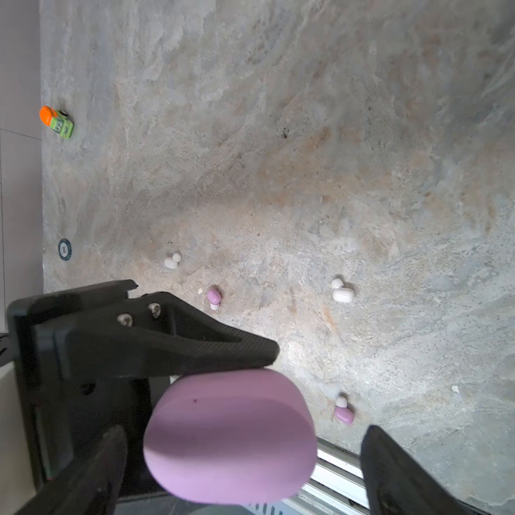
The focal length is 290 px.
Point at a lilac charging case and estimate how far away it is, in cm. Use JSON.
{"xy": [231, 444], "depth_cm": 9.4}
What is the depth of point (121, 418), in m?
0.136
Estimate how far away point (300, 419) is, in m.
0.092
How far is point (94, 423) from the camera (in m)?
0.119
